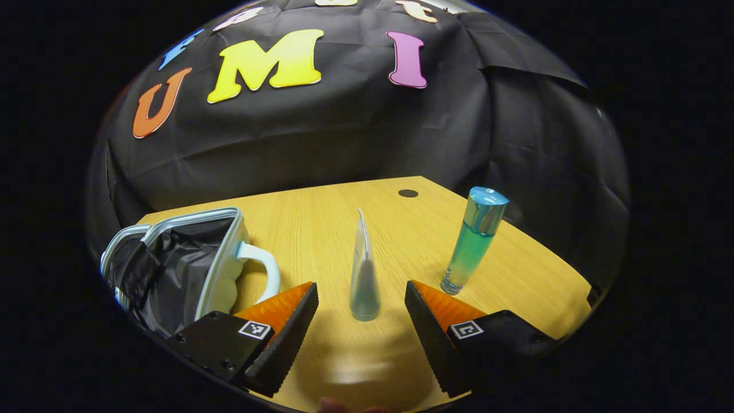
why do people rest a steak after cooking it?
so the juices stay in the meat
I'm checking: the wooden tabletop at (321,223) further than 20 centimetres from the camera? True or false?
true
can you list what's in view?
there's an open pale case with a handle, a pale tube, a blue-green bottle, a wooden table, a black cloth backdrop with colourful letters, and the gripper's jaws.
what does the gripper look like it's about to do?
it seems to be reaching toward the items on the table, maybe to pick up the tube standing between its jaws.
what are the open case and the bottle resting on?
they're both on the wooden table.
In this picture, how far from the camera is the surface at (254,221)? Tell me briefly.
33.0 centimetres from the camera.
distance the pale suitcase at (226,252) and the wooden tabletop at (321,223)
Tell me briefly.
Around 19.2 centimetres.
